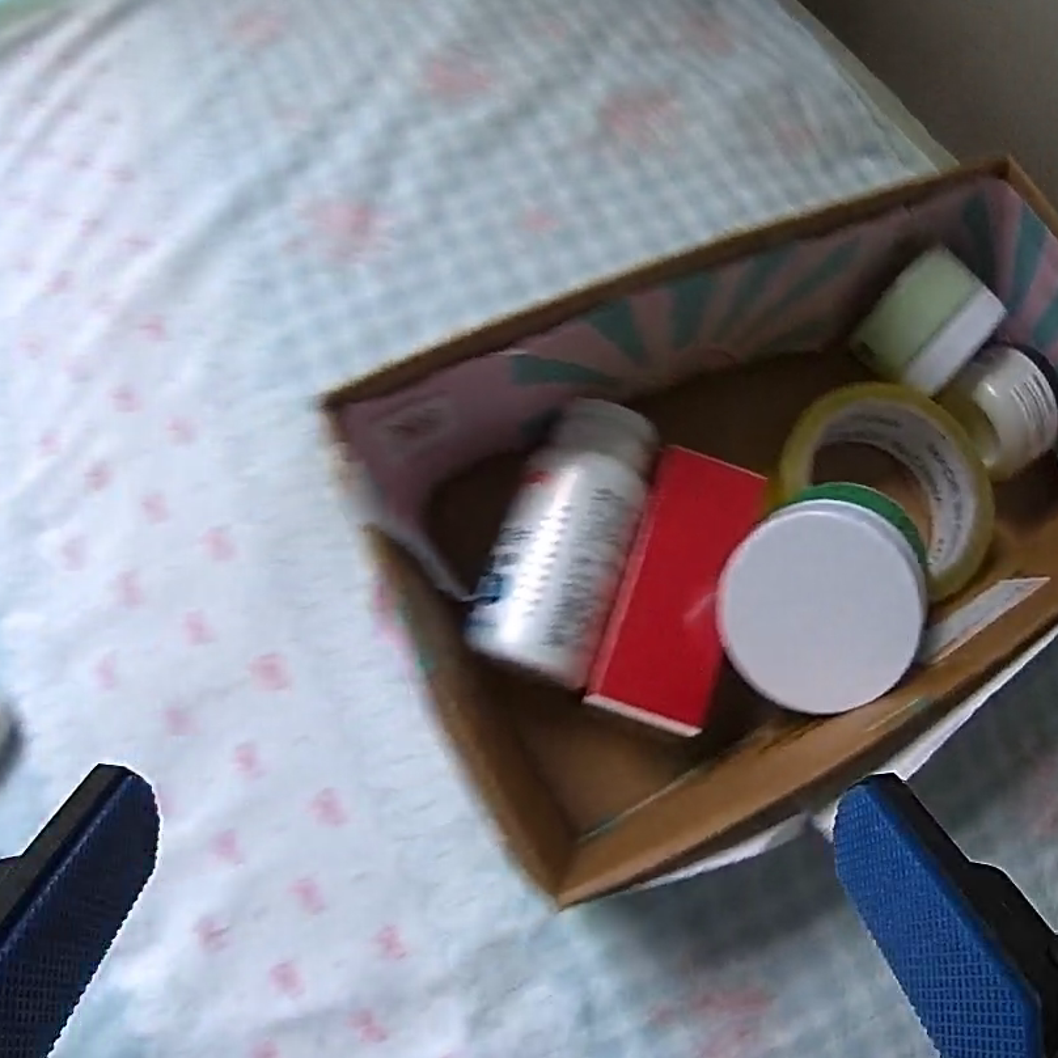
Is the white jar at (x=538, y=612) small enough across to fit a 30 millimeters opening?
No.
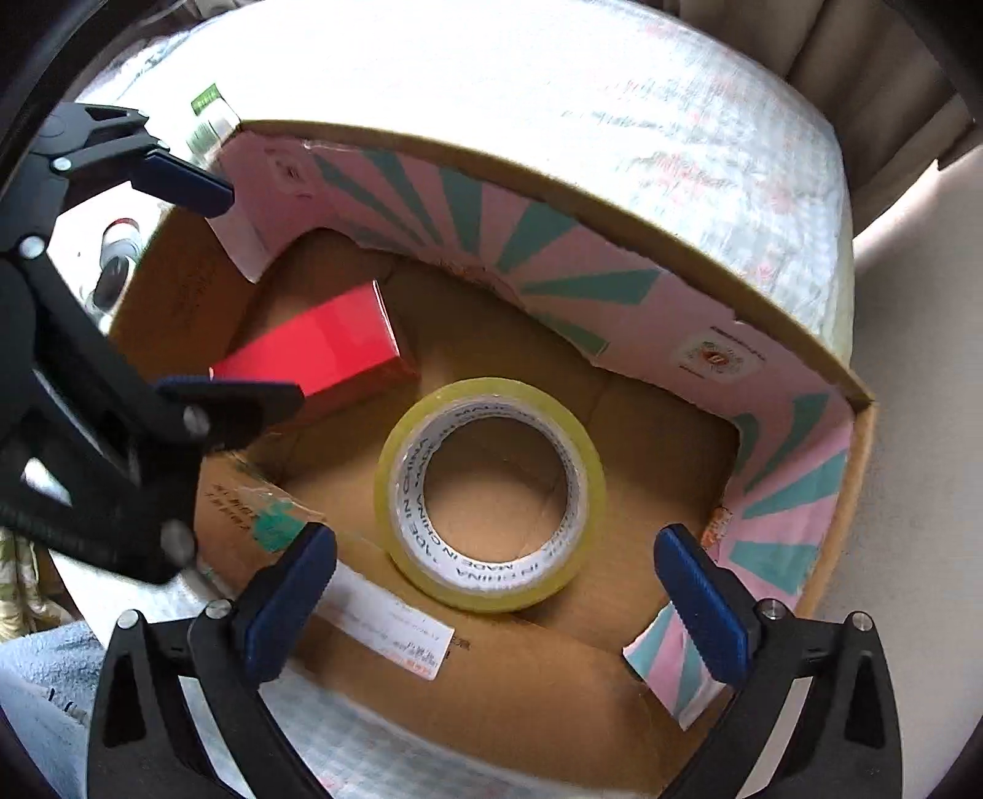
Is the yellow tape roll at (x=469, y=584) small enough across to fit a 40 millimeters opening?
No.
